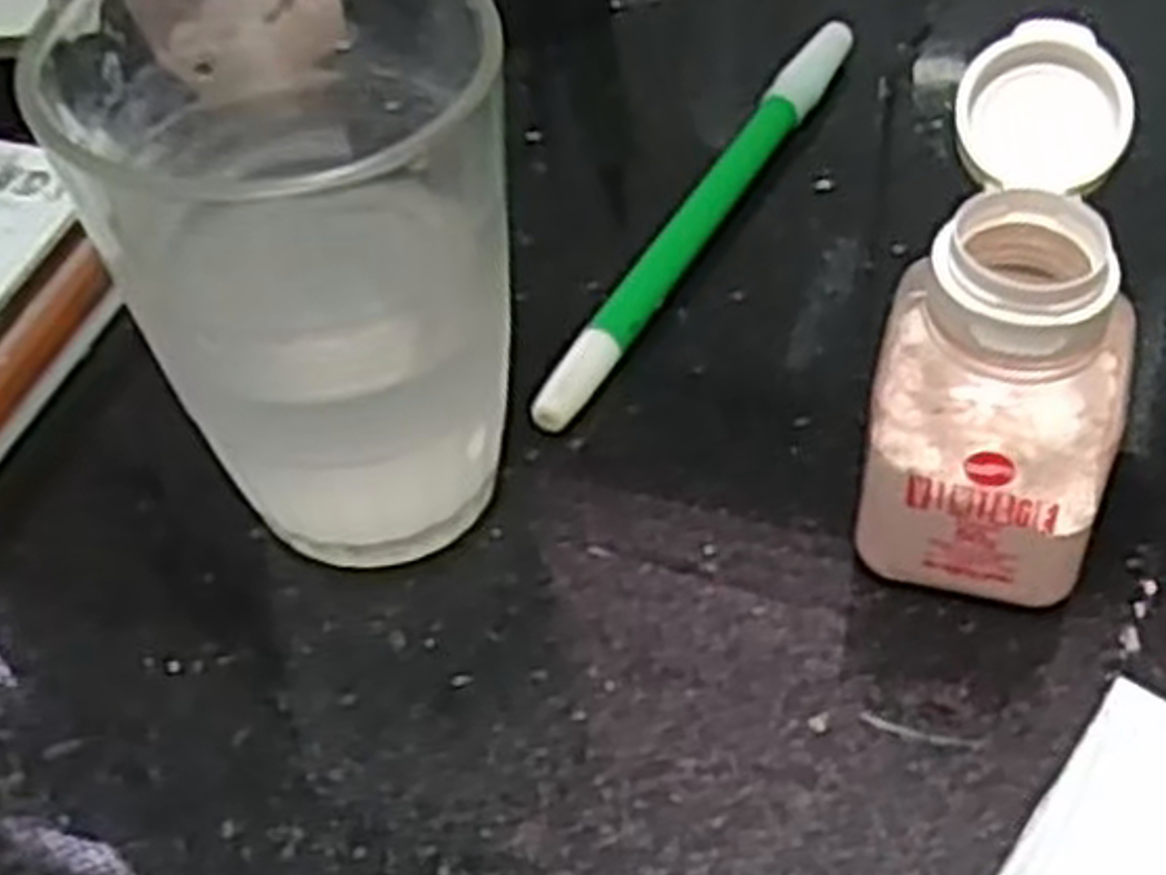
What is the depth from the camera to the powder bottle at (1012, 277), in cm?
25.9
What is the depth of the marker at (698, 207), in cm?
32.9
